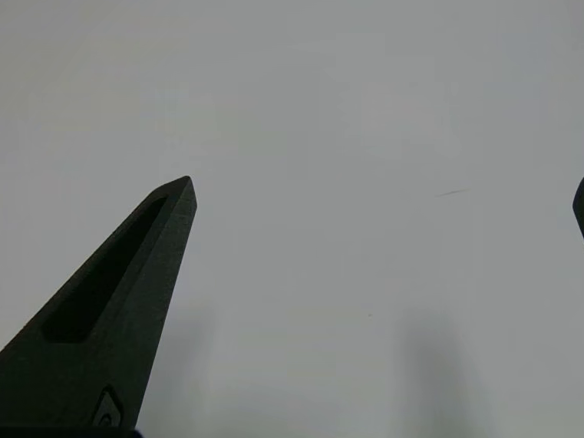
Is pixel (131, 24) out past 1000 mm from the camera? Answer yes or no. No.
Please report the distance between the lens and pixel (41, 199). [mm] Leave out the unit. 285
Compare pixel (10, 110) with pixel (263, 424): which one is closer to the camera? pixel (263, 424)
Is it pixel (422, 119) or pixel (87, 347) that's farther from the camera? pixel (422, 119)
